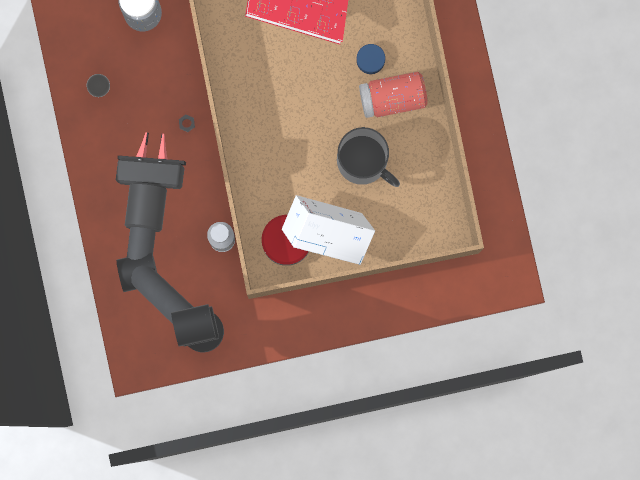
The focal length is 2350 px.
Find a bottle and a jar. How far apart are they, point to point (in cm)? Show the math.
Bottle: at (221, 236), depth ≈ 389.0 cm
Jar: at (393, 95), depth ≈ 396.5 cm
Offset in the image plane ≈ 37.3 cm
Depth offset = 396.5 − 389.0 = 7.5 cm
Total distance = √(offset in the image plane² + depth offset²) = √(37.3² + 7.5²) = 38.0 cm
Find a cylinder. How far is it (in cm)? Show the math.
Location: (370, 59)
Edges: (370, 44), (370, 73)
Span in the image = 73 − 44 = 29 px
True span ≈ 5.0 cm
Depth = focal length × true span ÷ span in the image = 2350 × 5.0 ÷ 29 = 405.2 cm
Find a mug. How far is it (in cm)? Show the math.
Location: (364, 157)
Edges: (368, 128), (368, 183)
Span in the image = 183 − 128 = 55 px
True span ≈ 9.7 cm
Depth = focal length × true span ÷ span in the image = 2350 × 9.7 ÷ 55 = 414.5 cm
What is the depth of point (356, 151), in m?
4.016
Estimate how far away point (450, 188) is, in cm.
401.6
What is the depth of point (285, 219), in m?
3.975
